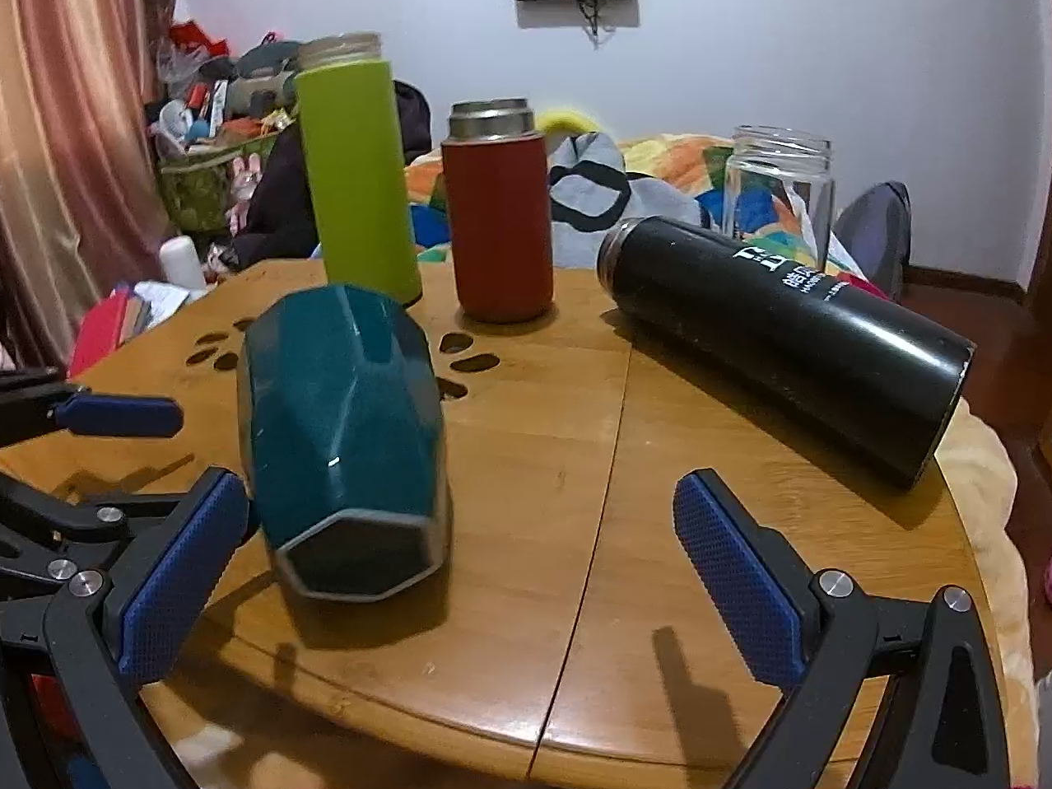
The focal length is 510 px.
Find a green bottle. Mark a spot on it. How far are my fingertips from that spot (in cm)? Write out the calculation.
Where the fingertips would meet: pixel (459, 473), depth ~ 12.9 cm
Green bottle: pixel (346, 85), depth ~ 27.2 cm
Ahead = object depth - fingertip depth = 27.2 - 12.9 = 14.3 cm
Right of the fingertips ~ -6.6 cm
Down from the fingertips ~ -18.3 cm
Distance = sqrt(ahead**2 + right**2 + down**2) = sqrt(14.3**2 + (-6.6)**2 + (-18.3)**2) = 24.1 cm
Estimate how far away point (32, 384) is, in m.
0.161
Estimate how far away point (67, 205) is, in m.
1.414
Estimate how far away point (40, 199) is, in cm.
130.3
